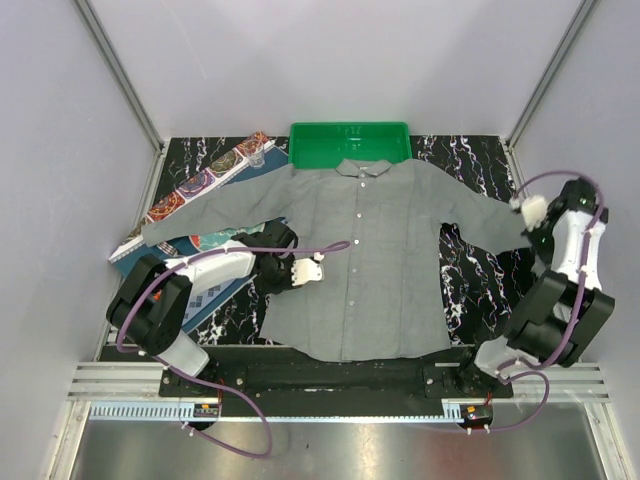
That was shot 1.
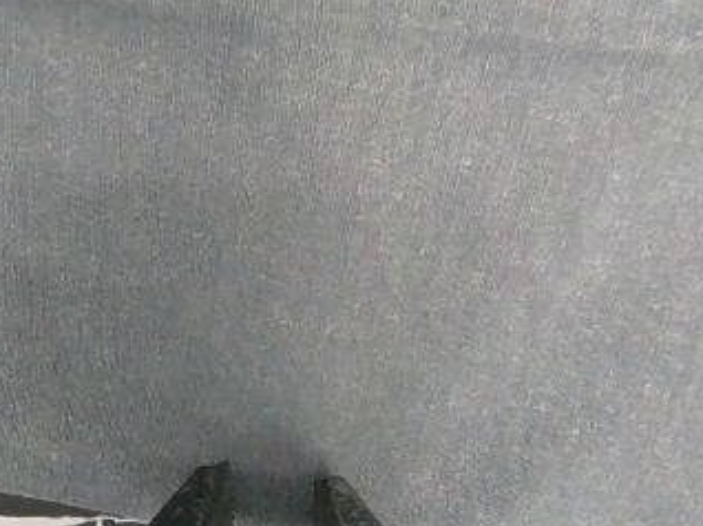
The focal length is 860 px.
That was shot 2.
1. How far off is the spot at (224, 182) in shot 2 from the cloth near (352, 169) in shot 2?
1.9 cm
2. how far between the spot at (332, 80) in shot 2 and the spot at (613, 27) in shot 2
3.6 cm
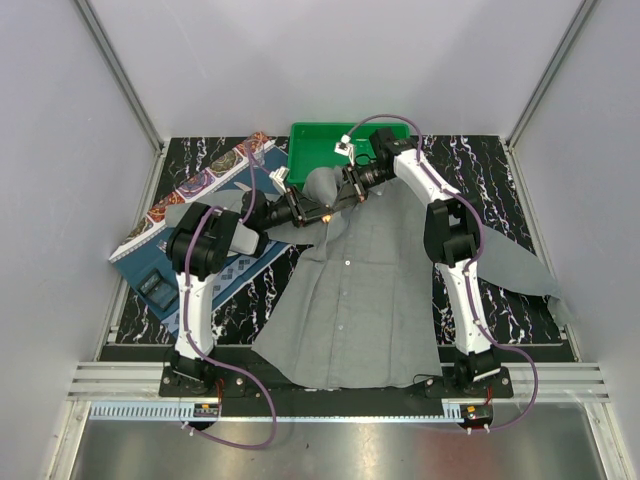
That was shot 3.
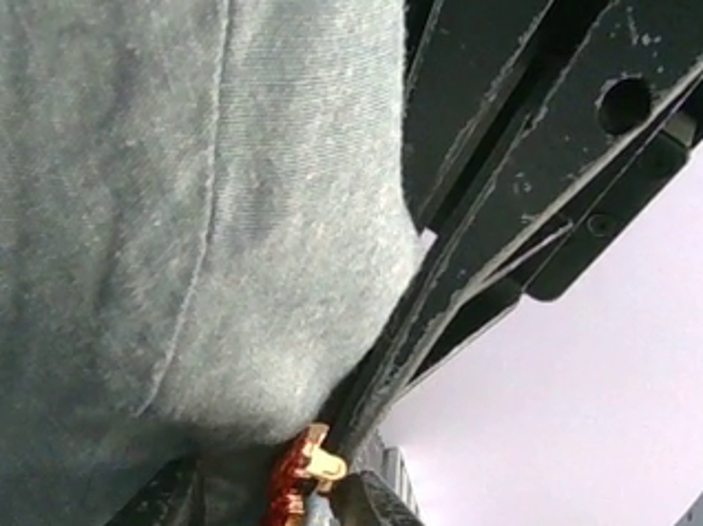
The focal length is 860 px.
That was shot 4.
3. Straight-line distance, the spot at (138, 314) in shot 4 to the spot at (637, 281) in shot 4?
71.3 cm
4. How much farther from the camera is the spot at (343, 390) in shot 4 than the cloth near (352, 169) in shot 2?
2.1 cm
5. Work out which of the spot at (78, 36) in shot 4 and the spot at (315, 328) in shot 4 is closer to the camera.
The spot at (78, 36) in shot 4
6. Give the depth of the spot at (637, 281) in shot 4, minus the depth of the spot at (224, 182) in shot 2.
64.5 cm
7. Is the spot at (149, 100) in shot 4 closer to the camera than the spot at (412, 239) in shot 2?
Yes
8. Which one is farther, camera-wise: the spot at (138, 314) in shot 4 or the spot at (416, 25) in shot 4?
The spot at (416, 25) in shot 4
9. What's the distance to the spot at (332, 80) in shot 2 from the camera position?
12.1 cm
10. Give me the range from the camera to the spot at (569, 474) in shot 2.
14.3 cm
